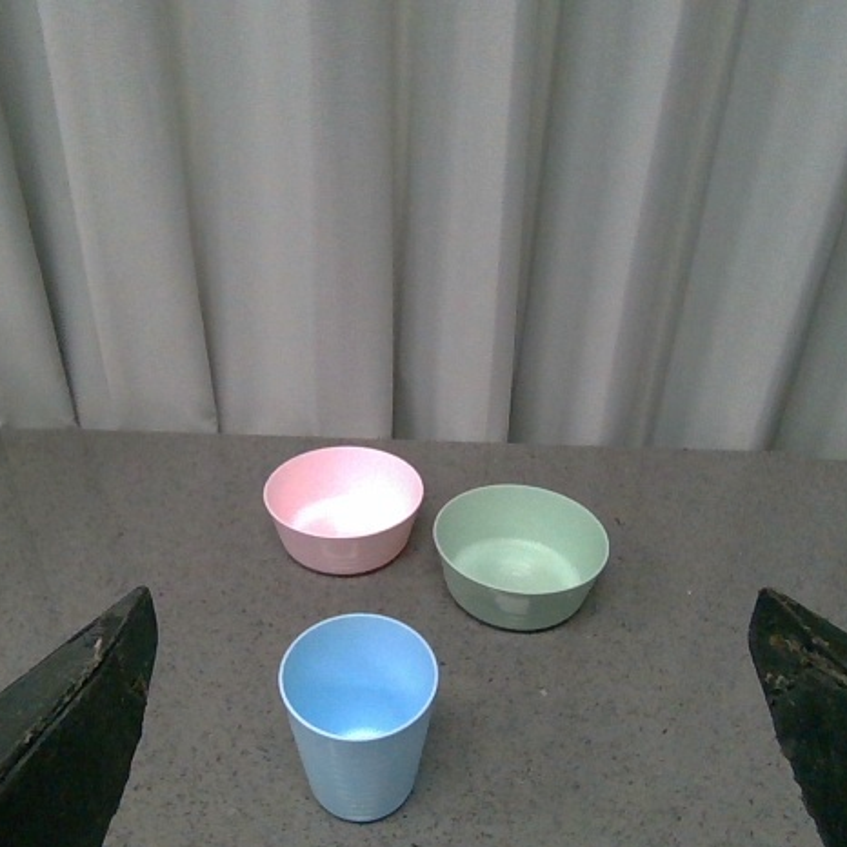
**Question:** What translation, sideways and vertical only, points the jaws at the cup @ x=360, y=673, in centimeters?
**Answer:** left: 1.9 and down: 24.0

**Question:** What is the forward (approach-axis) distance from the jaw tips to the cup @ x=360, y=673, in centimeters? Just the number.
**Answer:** 20.7

